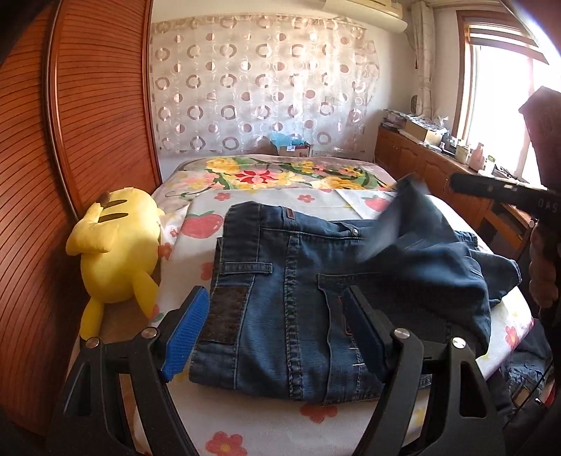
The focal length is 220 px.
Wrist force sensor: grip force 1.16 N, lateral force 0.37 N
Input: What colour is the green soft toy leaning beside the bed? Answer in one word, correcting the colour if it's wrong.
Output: Yellow
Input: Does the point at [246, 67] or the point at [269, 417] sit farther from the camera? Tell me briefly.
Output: The point at [246, 67].
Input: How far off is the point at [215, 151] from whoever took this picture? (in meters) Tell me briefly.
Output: It's roughly 1.933m from the lens.
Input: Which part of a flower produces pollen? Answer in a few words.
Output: The anther, on the stamen
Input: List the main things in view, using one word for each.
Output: Bed, jeans, plush, curtains, wardrobe, cabinet
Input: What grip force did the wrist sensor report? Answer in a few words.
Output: 1.16 N
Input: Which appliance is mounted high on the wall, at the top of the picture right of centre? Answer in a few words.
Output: An air conditioner
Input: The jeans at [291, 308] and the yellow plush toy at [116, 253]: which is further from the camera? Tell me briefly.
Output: The yellow plush toy is further.
